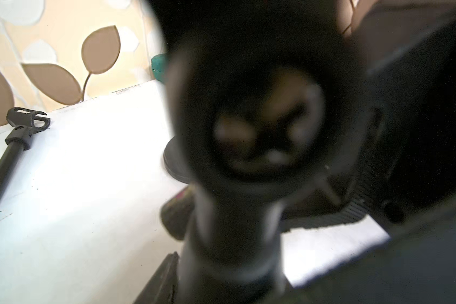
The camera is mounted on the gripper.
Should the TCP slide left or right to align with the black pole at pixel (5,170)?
Left for the black pole at pixel (5,170).

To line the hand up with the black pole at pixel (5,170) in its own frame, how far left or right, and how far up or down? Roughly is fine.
You'd move 11in left and 1in down.

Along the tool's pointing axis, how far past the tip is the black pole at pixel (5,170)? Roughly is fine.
Approx. 6in.

